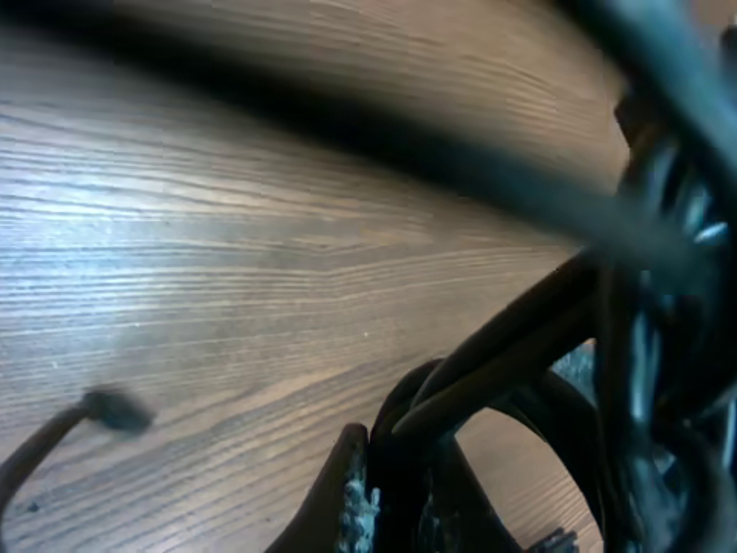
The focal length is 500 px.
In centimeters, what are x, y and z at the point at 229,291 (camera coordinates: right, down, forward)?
(-8.7, 0.9, 32.4)

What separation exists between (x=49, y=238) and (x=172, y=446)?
0.427 feet

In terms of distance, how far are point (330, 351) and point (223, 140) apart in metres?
0.159

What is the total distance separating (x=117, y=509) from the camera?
0.905ft

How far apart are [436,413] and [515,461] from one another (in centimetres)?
42.8

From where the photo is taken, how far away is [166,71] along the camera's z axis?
0.316m

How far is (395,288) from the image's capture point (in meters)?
0.402

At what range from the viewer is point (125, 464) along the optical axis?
0.918ft

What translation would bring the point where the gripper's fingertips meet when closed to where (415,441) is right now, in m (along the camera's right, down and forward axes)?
(0.001, -0.005, -0.009)

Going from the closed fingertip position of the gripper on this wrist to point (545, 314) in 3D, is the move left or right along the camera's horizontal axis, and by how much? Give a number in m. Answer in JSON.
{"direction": "right", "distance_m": 0.022}

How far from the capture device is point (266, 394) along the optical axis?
0.331 meters

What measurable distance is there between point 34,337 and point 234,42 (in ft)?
0.719

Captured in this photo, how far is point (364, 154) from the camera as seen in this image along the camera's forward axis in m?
0.399

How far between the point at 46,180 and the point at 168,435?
15.2 centimetres

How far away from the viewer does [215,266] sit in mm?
320

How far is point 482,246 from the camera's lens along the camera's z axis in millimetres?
471

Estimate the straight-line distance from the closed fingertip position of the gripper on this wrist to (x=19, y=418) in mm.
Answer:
242

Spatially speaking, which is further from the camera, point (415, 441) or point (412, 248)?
point (412, 248)

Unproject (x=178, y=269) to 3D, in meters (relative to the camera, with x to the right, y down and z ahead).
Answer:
(-0.112, -0.004, 0.307)

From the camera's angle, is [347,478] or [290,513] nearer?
[347,478]

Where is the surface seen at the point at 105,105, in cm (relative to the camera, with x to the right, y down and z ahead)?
(-14.8, -9.7, 29.4)

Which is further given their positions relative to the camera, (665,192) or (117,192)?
(117,192)

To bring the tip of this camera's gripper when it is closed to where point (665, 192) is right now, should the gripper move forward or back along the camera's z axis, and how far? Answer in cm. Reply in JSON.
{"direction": "back", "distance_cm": 2.5}

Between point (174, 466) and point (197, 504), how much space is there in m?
0.027

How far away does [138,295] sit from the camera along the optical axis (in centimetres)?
29.4

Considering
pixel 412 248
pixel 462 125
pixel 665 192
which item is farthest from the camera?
pixel 462 125

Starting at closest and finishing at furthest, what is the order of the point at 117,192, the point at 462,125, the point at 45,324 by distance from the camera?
the point at 45,324 → the point at 117,192 → the point at 462,125
